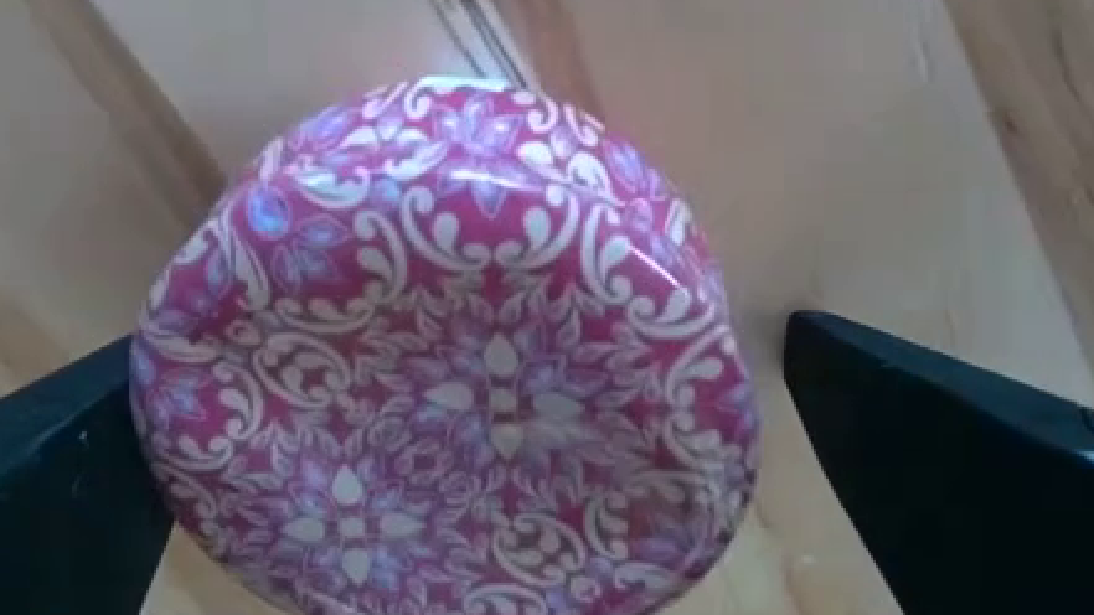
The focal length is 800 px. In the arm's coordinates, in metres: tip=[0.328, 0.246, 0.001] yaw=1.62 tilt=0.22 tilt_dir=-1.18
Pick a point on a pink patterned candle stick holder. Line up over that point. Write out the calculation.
Pink patterned candle stick holder: at (455, 412)
Spot straight below the gripper: (520, 340)
Gap right in the picture ≈ -0.003 m
Gap up in the picture ≈ 0.013 m, after correcting for the viewing angle (in raw pixels, the point is below the landing spot)
Picture right, in the arm's axes = (cos(yaw), sin(yaw)) = (cos(1.62), sin(1.62)) = (-0.049, 0.999)
Picture up, in the arm's axes = (-sin(yaw), cos(yaw)) = (-0.999, -0.049)
Move = gap right × picture right + gap up × picture up = -0.003 × (-0.049, 0.999) + 0.013 × (-0.999, -0.049) = (-0.013, -0.004) m
Goal = tip + move = (0.328, 0.246) + (-0.013, -0.004) = (0.315, 0.242) m
Distance to move = √((-0.013)² + (-0.004)²) = 0.014 m
Lined up before moving (within 0.02 m)? 0.014 < 0.02, so yes
